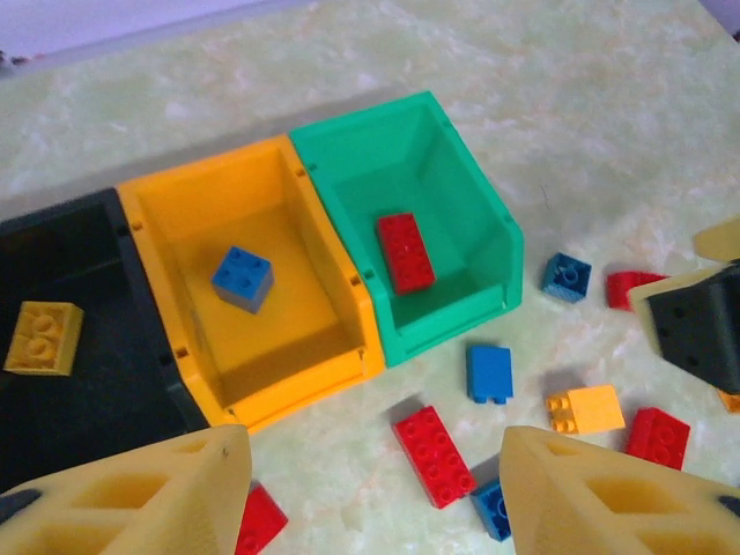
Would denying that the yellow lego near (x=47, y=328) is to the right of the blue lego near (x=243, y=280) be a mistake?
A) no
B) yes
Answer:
A) no
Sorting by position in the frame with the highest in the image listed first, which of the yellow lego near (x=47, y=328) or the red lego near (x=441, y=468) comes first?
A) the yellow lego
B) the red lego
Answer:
A) the yellow lego
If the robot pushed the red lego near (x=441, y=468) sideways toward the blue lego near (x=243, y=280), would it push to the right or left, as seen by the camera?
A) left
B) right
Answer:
A) left
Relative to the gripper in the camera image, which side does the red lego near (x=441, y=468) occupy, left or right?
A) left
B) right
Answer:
B) right
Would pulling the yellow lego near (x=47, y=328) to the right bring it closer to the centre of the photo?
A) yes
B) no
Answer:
A) yes
